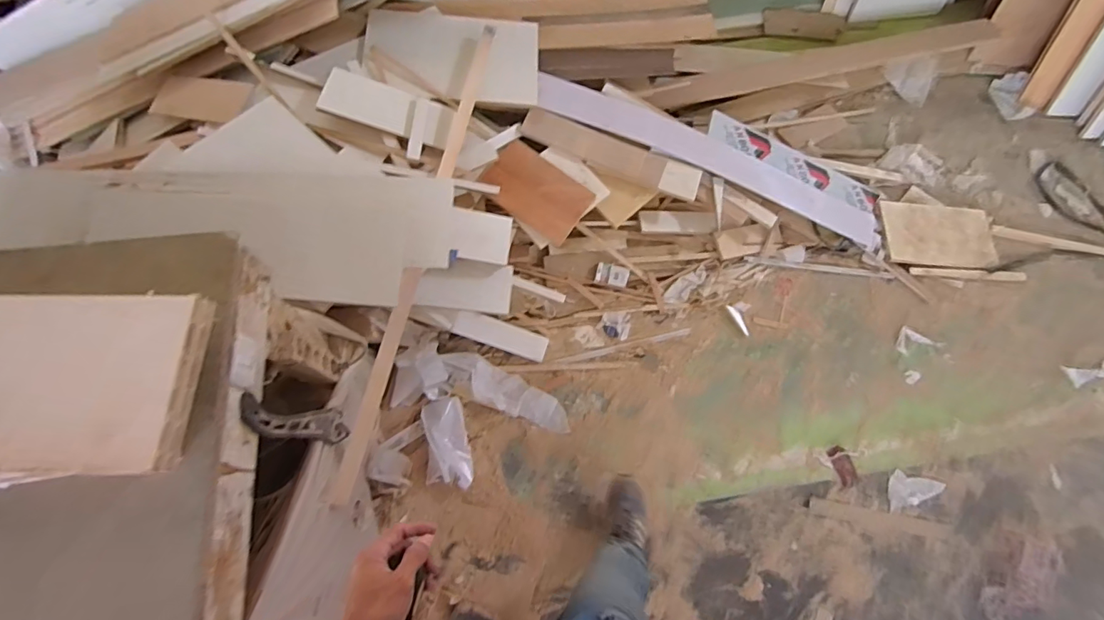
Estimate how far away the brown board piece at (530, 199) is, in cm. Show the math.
Edges: (489, 165), (575, 226)
Real size ~ 31.3 cm
Apparent size = sqrt((575 - 489)**2 + (226 - 165)**2) = 105 px
Focal length ~ 510 px
Distance from the camera = focal length * real size / apparent size = 510 * 31.3 / 105 = 152.0 cm
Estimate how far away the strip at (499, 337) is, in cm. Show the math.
Edges: (453, 319), (546, 351)
Real size ~ 28.7 cm
Apparent size = sqrt((546 - 453)**2 + (351 - 319)**2) = 98 px
Distance from the camera = focal length * real size / apparent size = 510 * 28.7 / 98 = 149.4 cm
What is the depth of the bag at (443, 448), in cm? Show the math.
Edges: (453, 396), (463, 490)
Real size ~ 26.1 cm
Apparent size = sqrt((463 - 453)**2 + (490 - 396)**2) = 95 px
Distance from the camera = focal length * real size / apparent size = 510 * 26.1 / 95 = 140.1 cm
